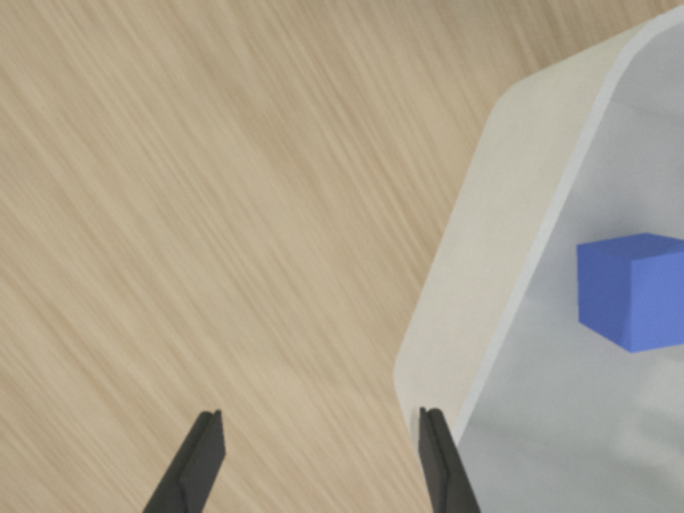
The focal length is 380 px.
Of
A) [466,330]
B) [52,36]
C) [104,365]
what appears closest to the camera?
[466,330]

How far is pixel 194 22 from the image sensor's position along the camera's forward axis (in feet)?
0.60

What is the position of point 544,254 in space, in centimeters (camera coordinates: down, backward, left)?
(-0.1, -21.4, -11.5)

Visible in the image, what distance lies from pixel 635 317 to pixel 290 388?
18.6 cm

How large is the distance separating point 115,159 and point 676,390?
35.7 centimetres

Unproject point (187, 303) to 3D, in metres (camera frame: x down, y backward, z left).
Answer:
(0.027, -0.215, 0.088)

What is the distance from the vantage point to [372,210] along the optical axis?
0.681ft

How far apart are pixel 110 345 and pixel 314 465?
0.14m

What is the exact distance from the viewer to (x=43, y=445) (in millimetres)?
230

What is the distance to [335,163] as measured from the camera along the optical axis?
201 millimetres

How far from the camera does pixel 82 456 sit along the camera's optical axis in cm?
23.3

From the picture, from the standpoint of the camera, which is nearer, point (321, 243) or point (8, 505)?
point (321, 243)

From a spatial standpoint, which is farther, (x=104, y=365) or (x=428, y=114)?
(x=104, y=365)

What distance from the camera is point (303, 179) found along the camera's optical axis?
0.20m

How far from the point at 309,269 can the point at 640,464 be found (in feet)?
0.83

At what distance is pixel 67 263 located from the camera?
0.21 meters

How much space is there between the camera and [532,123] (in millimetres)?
152
